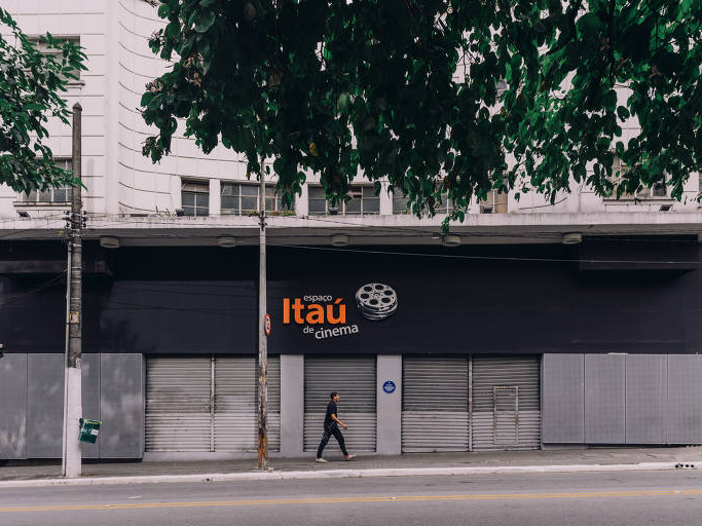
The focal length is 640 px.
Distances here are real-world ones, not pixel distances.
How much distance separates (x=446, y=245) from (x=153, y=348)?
8.03 metres

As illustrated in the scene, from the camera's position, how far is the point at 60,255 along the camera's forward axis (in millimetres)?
16142

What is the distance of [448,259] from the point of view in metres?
16.7

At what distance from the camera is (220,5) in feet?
16.6

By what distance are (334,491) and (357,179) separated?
28.4ft

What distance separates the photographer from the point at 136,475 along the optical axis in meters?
14.0

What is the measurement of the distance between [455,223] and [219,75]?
36.0 ft

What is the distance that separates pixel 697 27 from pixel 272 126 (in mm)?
4195

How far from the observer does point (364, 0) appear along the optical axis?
18.7 ft

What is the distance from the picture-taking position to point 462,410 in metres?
16.4

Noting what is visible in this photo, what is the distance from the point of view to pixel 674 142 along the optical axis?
22.1 ft

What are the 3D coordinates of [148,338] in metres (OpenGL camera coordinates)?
(-5.23, -1.95, -16.40)

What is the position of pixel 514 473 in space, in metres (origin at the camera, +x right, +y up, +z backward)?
(3.41, -4.39, -13.38)

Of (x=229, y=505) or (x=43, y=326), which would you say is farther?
(x=43, y=326)

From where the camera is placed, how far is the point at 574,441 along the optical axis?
16.1 metres

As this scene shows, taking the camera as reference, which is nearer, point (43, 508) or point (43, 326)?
point (43, 508)

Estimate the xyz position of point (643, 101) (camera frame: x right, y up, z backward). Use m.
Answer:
(3.08, 1.70, -6.75)

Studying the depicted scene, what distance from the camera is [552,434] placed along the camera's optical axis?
53.0ft

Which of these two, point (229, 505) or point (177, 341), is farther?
point (177, 341)

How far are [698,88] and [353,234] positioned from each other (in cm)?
1084

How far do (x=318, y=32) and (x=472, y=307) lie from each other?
12.1 meters
